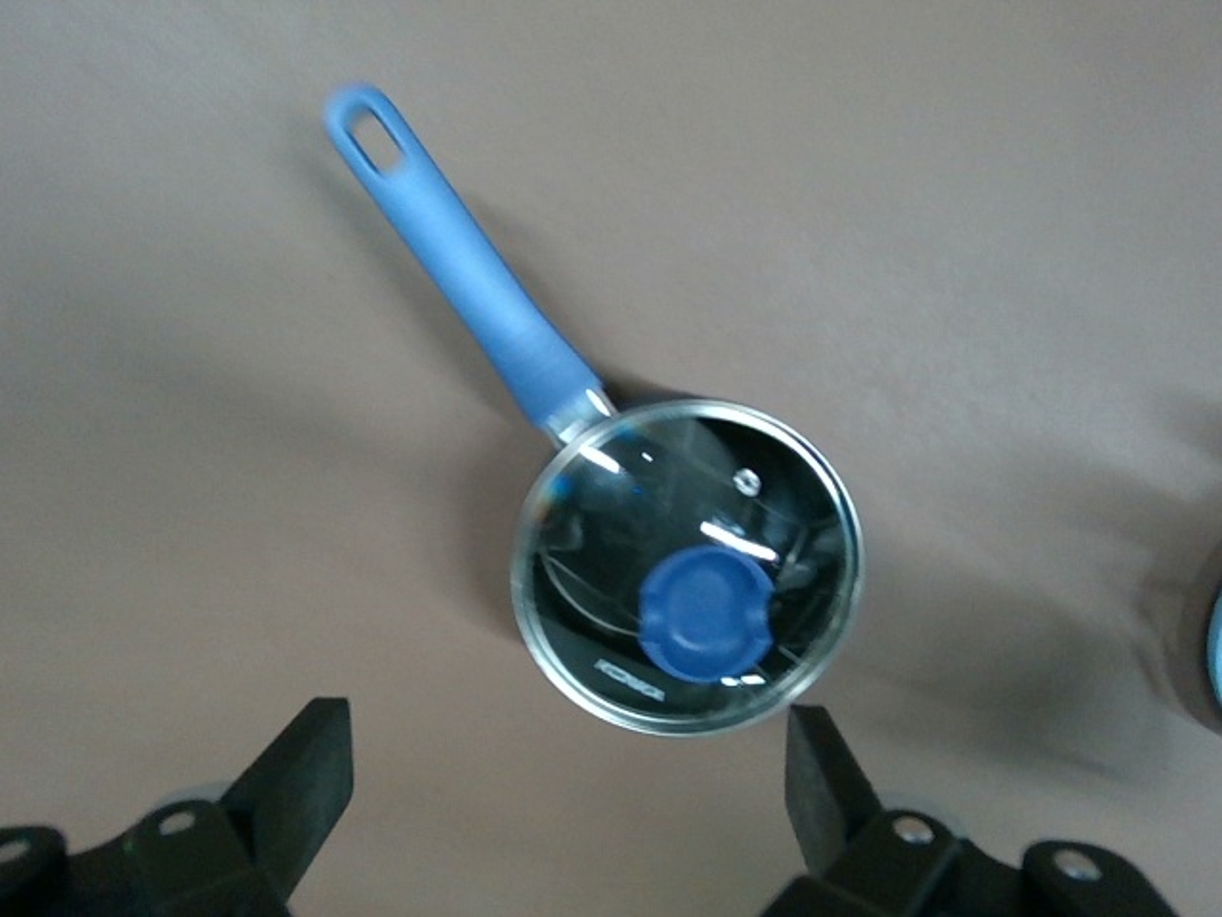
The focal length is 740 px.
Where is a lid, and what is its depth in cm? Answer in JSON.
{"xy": [690, 553], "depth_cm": 31.5}
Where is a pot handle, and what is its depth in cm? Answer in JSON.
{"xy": [558, 390], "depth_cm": 33.9}
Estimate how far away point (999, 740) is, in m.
0.49
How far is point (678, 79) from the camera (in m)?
0.39
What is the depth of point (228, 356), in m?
0.40
